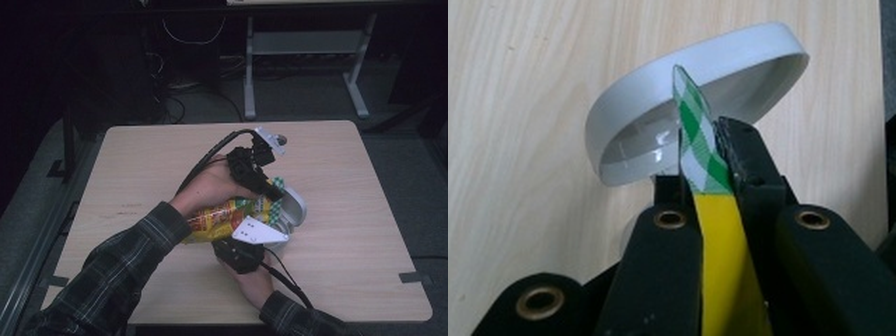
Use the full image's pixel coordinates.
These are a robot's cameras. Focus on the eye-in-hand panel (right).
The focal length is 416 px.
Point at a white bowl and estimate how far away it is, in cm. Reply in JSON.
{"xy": [694, 60], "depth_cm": 10.6}
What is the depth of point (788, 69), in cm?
14.0
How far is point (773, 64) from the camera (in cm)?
14.0
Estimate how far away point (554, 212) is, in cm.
26.0
